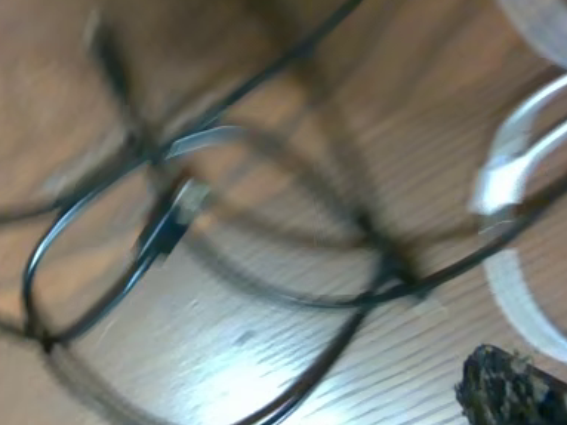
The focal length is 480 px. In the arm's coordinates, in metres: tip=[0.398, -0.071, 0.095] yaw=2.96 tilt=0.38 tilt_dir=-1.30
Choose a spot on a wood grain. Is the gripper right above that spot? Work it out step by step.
Wood grain: pixel (2, 125)
Going straight down, the gripper lands at: (258, 288)
Error right in the picture: about -0.112 m
Error up in the picture: about 0.068 m
Picture right, in the arm's axes = (cos(yaw), sin(yaw)) = (cos(2.96), sin(2.96)) = (-0.984, 0.181)
Picture up, in the arm's axes = (-sin(yaw), cos(yaw)) = (-0.181, -0.984)
Move = error right * picture right + error up * picture up = -0.112 * (-0.984, 0.181) + 0.068 * (-0.181, -0.984) = (0.098, -0.087) m
Goal = tip + move = (0.398, -0.071) + (0.098, -0.087) = (0.496, -0.158) m
Length of the move = sqrt(0.098^2 + (-0.087)^2) = 0.131 m
Lined up (within 0.02 m)? 0.131 >= 0.02, so no
